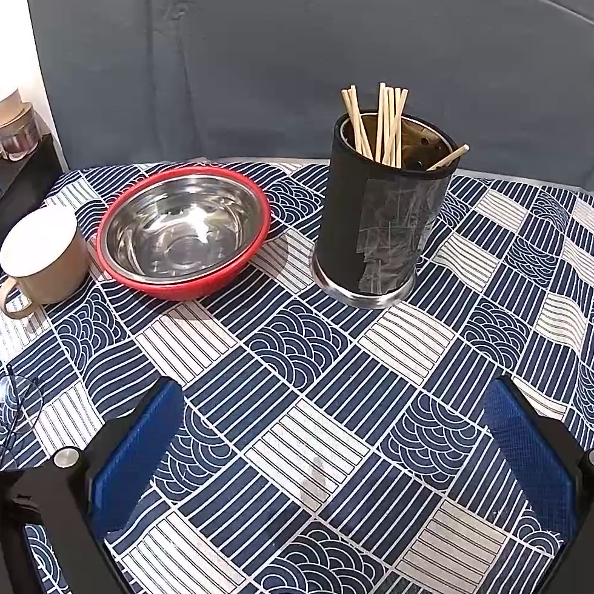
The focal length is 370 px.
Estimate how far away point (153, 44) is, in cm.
35.4
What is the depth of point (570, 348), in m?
0.363
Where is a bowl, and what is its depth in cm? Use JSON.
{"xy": [176, 237], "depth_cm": 38.0}
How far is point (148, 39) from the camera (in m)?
0.347
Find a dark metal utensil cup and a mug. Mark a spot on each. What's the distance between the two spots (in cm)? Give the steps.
Dark metal utensil cup: pixel (379, 209), depth ≈ 28.4 cm
Mug: pixel (42, 253), depth ≈ 28.1 cm
Offset in the image plane ≈ 32.0 cm
Depth offset = 28.4 − 28.1 = 0.3 cm
Distance = √(offset in the image plane² + depth offset²) = √(32.0² + 0.3²) = 32.0 cm
